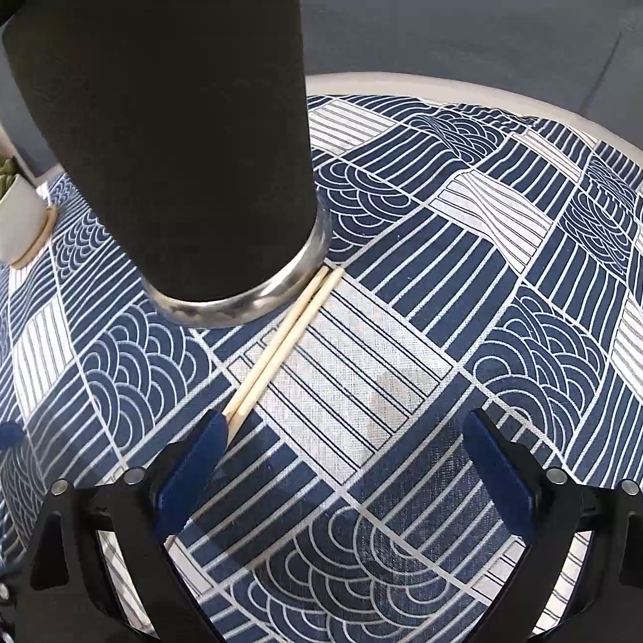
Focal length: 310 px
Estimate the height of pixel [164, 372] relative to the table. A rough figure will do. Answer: Roughly 0 inches.
